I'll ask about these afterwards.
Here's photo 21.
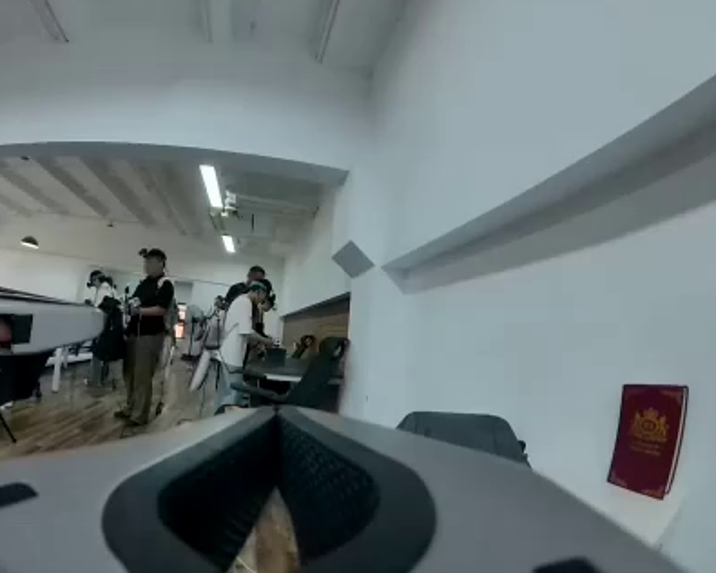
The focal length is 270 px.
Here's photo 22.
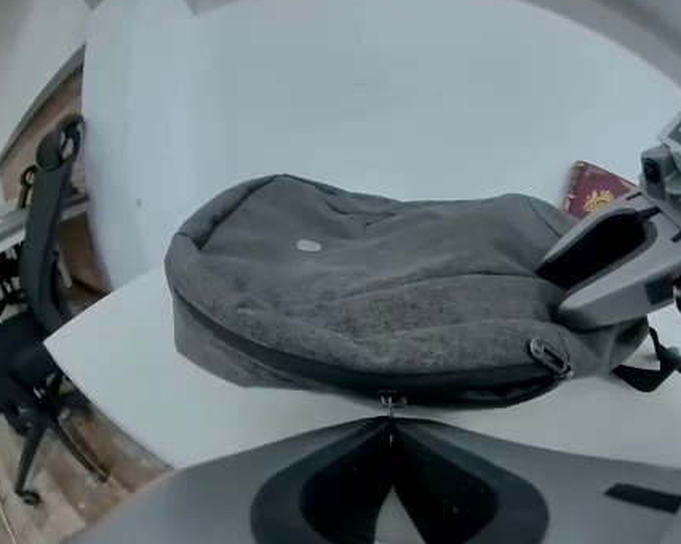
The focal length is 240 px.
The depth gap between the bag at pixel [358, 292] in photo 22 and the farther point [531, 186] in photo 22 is 12.1 inches.
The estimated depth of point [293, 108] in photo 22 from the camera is 22.6 inches.
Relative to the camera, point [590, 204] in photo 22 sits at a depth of 14.6 inches.
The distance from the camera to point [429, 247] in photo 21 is 50.9 inches.
